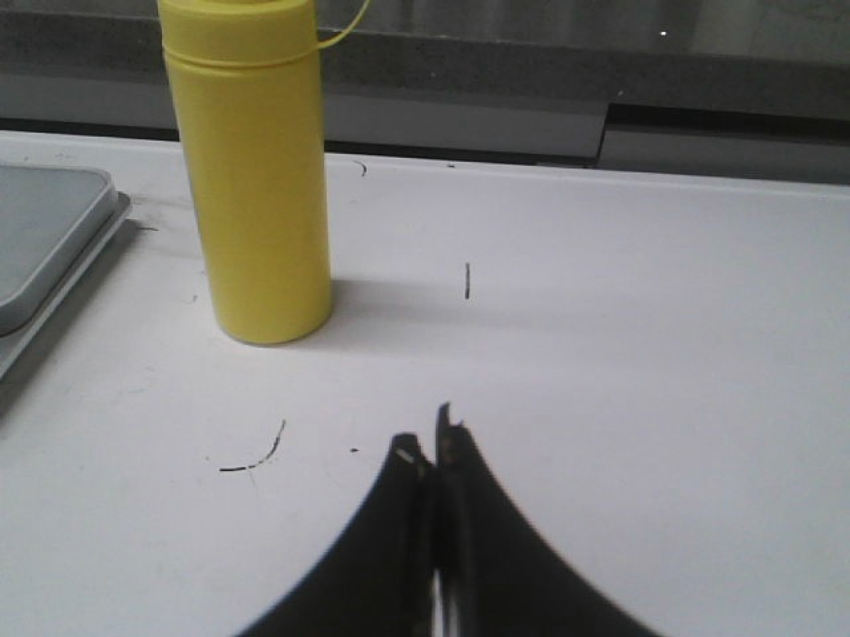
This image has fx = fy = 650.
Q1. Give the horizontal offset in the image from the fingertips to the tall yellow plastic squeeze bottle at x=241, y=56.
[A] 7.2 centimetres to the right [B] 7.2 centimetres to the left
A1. B

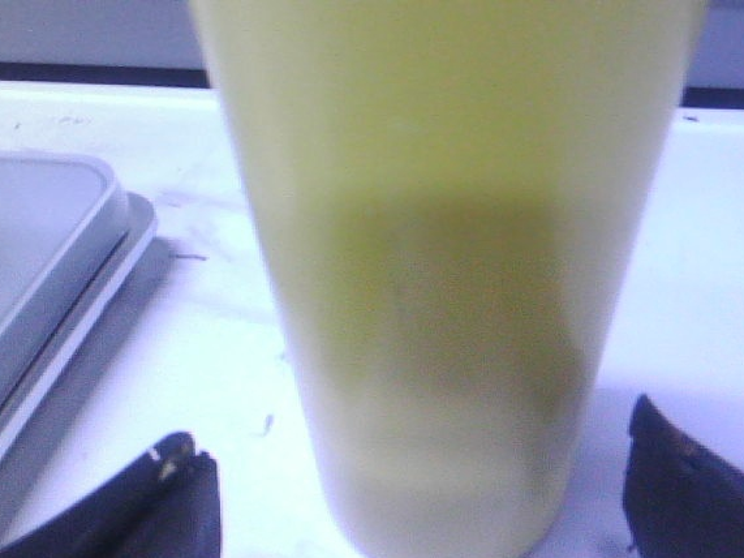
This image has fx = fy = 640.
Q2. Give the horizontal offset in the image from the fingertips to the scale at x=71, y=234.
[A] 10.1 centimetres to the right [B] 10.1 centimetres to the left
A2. B

